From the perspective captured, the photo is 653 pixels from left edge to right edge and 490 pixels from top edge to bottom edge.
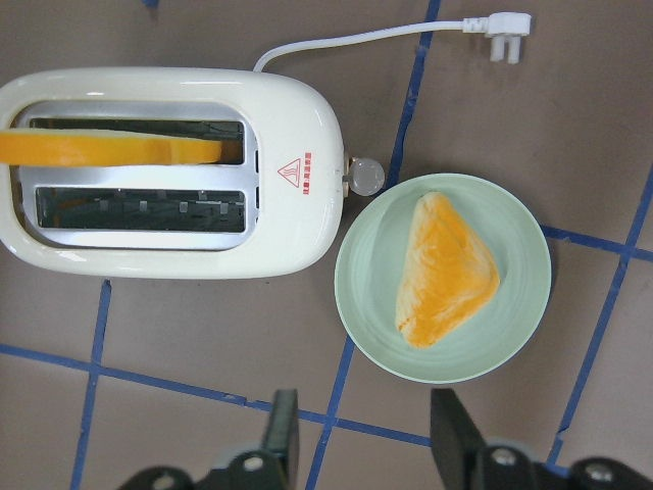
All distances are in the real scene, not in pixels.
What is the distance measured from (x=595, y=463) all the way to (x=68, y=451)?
1.773 ft

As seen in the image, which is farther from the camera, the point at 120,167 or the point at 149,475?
the point at 120,167

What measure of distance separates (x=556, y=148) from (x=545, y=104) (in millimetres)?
41

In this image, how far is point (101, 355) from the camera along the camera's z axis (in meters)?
0.475

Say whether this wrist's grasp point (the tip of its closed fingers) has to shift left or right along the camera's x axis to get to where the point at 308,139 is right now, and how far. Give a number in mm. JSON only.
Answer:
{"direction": "left", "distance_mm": 23}

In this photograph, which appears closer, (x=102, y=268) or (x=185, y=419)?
(x=102, y=268)

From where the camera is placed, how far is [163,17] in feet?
1.366

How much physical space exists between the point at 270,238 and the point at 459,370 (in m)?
0.259

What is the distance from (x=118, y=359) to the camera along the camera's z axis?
476 millimetres

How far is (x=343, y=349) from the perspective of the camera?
1.545 ft

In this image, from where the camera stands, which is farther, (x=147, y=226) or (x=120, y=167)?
(x=147, y=226)

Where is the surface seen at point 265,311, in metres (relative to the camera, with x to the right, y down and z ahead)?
(-0.061, 0.065, 0.465)

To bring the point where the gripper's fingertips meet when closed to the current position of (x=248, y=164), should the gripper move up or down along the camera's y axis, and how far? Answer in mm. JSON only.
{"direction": "up", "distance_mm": 106}

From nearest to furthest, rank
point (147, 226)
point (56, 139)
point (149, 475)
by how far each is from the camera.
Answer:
point (149, 475) < point (56, 139) < point (147, 226)

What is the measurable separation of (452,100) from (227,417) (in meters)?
0.379

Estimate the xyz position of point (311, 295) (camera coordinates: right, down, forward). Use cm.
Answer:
(-1.6, 4.9, 46.1)

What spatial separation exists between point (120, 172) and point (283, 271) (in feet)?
0.376

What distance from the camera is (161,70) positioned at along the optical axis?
279mm

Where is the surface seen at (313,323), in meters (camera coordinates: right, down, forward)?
(-0.015, 0.077, 0.467)

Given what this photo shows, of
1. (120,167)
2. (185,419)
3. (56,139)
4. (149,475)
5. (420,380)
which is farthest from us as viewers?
(185,419)

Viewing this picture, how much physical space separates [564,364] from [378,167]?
0.312 m

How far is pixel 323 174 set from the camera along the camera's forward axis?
28.3 cm

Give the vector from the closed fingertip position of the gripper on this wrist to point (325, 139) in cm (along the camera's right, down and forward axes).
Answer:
(-1.3, -12.0, 12.1)

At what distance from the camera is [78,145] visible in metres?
0.215

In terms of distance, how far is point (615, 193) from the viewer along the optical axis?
0.439m

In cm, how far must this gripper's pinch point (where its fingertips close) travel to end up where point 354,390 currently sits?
33.1

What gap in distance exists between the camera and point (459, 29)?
1.343 ft
